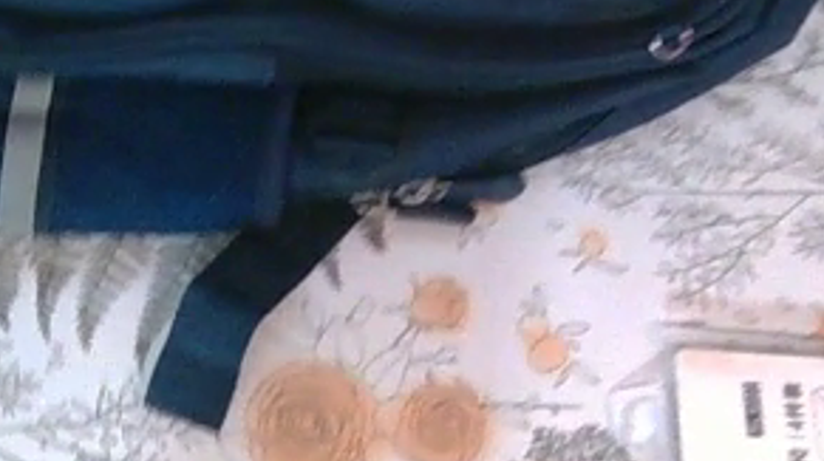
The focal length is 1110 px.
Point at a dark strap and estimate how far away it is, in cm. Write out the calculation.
Position in the image: (264, 261)
Endpoints: (169, 410), (305, 205)
Apparent size = √((305 − 169)² + (410 − 205)²) = 246 px
True size ≈ 7.5 cm
Distance from the camera = focal length × true size / apparent size = 1110 × 7.5 / 246 = 33.8 cm
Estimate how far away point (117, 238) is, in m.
0.358
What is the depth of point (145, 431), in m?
0.335
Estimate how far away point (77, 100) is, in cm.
32.3
